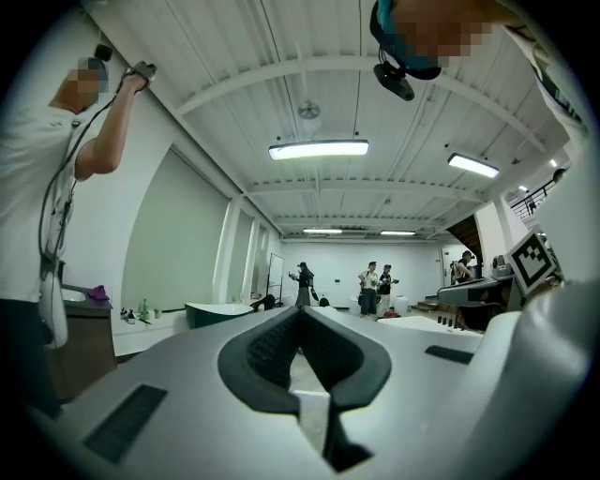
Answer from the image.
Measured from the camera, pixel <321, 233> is 530 centimeters away.
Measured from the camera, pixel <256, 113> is 140 centimeters away.
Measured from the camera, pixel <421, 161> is 180 centimeters away.
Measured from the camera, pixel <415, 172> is 208 centimeters away.
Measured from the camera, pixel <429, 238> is 454 centimeters away.
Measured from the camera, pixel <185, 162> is 163 centimeters away.
